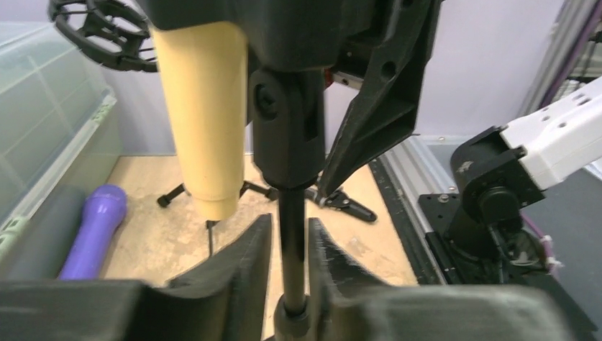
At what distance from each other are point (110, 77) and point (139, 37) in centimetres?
31.8

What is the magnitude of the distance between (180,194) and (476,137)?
40.5cm

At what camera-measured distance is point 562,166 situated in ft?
0.929

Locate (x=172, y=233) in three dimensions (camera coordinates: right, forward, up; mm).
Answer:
(-167, 405, -82)

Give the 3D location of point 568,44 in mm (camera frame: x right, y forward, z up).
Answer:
(450, 513, 211)

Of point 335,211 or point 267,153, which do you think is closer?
point 267,153

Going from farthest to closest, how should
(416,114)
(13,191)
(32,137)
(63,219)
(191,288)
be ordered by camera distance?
(63,219) > (32,137) > (13,191) > (416,114) > (191,288)

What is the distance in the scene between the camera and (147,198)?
0.459 metres

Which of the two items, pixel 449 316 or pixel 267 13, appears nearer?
pixel 449 316

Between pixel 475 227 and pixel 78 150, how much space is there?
468mm

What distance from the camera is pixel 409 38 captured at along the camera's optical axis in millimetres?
150

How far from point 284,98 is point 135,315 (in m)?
0.071

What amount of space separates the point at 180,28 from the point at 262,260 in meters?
0.077

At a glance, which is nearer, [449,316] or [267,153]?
[449,316]

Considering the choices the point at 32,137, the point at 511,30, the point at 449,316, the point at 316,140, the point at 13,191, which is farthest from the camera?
the point at 511,30

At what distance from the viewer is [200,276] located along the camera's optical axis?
3.03 inches

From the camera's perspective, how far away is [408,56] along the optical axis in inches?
6.36

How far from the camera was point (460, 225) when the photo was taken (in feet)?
1.211

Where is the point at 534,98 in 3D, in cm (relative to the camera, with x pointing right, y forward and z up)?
(44.8, 58.5, 13.9)

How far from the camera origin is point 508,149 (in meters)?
0.304

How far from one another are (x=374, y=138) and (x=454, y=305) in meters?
0.175

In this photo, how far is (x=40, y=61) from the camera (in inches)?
13.56

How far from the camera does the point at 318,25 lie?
2.95 inches
